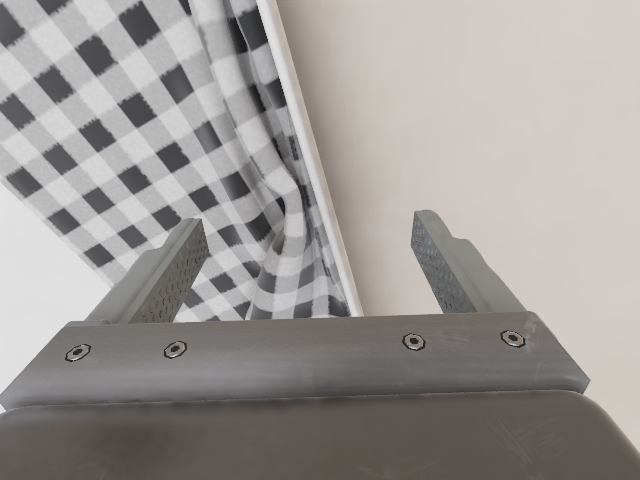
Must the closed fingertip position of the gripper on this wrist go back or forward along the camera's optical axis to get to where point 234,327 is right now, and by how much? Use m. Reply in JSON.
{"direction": "back", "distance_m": 0.088}

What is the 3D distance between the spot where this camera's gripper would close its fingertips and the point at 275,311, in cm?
6.6

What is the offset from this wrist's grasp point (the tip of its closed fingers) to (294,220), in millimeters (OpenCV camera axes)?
(-8, -6, 9)

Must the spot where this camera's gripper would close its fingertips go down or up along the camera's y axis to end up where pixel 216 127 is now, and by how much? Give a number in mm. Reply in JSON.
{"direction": "up", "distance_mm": 53}

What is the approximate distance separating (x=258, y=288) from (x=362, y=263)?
0.074 meters

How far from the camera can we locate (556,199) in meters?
0.207

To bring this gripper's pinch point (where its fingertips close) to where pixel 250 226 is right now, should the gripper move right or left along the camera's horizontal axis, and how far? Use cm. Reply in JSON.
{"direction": "left", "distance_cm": 3.5}

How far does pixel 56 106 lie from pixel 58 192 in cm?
5.0

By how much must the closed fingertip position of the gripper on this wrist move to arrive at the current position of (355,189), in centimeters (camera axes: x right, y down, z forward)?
(2.7, -2.7, 3.9)

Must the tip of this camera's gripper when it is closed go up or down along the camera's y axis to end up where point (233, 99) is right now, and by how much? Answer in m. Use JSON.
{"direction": "up", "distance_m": 0.059}

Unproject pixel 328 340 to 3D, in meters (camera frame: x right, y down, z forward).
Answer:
(0.002, 0.022, 0.071)

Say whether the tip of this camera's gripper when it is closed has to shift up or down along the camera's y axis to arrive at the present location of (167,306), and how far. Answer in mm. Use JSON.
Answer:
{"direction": "down", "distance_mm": 28}

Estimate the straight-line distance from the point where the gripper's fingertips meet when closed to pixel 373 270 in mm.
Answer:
84

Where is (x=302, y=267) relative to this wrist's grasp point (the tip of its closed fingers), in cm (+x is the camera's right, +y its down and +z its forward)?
(-0.5, 2.0, 3.2)

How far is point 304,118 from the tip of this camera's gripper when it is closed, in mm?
53

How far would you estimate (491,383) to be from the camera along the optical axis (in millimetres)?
61

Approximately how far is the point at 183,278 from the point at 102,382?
2.94 inches

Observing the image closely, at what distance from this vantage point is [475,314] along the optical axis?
0.251 ft

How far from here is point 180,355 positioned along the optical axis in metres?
0.069

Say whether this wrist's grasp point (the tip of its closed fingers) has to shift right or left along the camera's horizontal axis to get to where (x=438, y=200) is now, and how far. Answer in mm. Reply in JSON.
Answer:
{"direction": "right", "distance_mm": 79}
